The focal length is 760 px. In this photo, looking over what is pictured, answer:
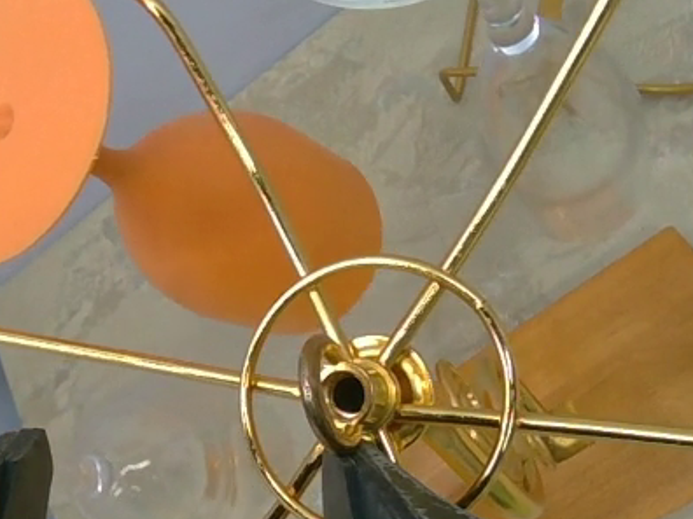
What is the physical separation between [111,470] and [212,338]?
5.17 inches

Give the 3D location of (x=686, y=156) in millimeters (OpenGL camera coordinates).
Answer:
(182, 55, -453)

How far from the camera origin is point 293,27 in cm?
54.5

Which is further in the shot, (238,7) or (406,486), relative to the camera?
(238,7)

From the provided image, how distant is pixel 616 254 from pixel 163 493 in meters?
0.335

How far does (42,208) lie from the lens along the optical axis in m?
0.166

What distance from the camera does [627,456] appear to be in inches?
16.25

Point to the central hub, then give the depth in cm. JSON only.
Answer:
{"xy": [349, 392], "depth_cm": 14.3}

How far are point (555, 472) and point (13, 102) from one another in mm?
341

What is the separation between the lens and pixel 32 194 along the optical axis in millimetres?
168

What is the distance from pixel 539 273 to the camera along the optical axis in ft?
1.528

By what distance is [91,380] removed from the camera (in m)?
0.565

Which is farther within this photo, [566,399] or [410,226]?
[410,226]

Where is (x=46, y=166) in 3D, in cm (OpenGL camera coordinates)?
(-6.9, 2.2, -16.8)

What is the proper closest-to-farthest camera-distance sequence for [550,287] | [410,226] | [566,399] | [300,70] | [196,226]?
[196,226], [566,399], [550,287], [410,226], [300,70]

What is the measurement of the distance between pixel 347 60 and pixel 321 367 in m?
0.432

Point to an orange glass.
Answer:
(240, 214)

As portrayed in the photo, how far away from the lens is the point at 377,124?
1.719 ft

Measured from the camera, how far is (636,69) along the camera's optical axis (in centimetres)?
47.3
